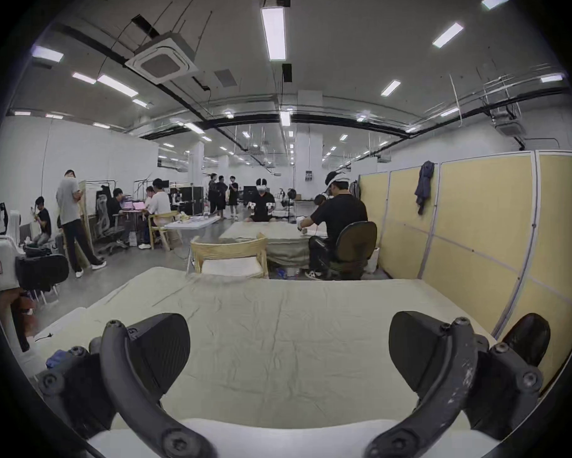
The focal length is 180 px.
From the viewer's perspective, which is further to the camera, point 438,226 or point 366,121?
point 366,121

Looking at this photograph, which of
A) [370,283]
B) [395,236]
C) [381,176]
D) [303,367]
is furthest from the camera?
[381,176]

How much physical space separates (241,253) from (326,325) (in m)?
0.644

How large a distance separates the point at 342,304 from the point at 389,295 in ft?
0.998

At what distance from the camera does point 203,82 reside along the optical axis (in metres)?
4.626

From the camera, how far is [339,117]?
5.317 meters

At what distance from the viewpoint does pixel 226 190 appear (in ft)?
19.694

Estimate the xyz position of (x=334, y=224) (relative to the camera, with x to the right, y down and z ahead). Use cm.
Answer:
(43.1, -3.7, 152.8)

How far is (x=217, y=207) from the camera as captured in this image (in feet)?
18.939

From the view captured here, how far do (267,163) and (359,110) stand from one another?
474.7 cm

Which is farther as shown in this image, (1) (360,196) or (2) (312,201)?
(2) (312,201)

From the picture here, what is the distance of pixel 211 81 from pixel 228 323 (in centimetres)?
749.3

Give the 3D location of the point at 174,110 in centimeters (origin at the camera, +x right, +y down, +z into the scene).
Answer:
(-505.3, -530.0, 580.9)

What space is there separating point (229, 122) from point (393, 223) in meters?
6.165

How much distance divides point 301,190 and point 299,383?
6.302 m

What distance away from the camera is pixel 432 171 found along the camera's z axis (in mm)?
1238

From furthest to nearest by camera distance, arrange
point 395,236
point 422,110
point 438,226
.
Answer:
point 422,110 > point 395,236 > point 438,226

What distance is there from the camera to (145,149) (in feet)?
14.842

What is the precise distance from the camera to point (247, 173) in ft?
26.300

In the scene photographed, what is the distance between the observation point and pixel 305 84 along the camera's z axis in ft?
17.159

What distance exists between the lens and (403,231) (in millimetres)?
1761

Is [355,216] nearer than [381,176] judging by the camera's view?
Yes

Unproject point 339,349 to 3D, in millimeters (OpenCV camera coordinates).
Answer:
(189, 435, 531)
